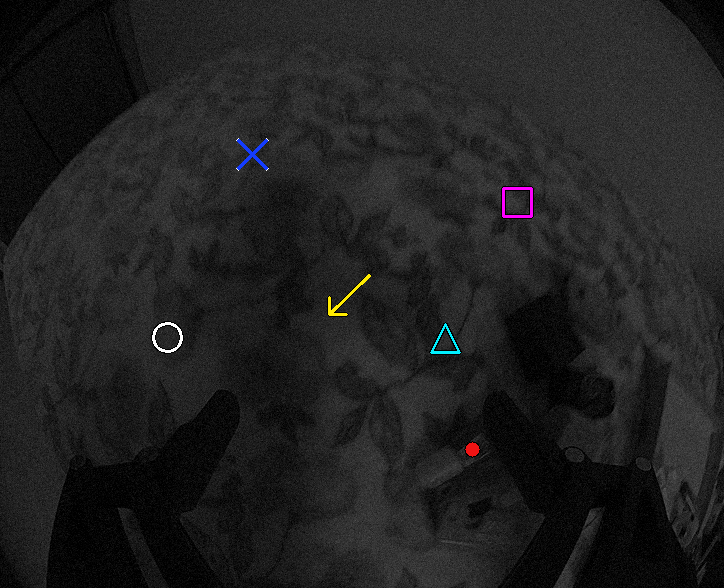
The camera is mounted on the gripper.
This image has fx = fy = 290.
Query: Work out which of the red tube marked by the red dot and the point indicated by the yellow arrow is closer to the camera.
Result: the red tube marked by the red dot
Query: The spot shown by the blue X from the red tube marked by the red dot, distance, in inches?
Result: 12.0 in
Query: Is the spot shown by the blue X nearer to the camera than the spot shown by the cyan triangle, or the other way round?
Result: the spot shown by the cyan triangle
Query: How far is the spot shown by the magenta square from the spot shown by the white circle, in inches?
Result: 12.6 in
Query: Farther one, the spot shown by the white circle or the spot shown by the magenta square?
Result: the spot shown by the magenta square
